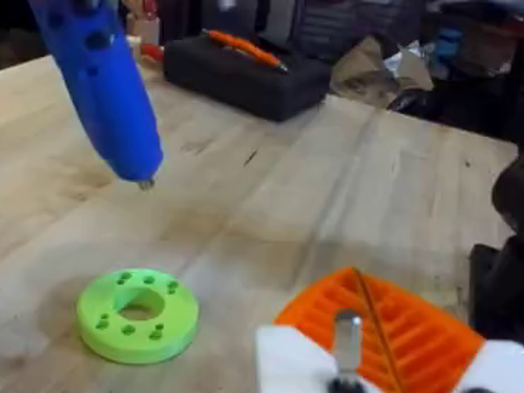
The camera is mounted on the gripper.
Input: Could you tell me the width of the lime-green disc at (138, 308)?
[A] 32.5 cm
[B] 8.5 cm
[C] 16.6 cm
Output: B
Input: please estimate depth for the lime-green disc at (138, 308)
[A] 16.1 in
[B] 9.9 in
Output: A
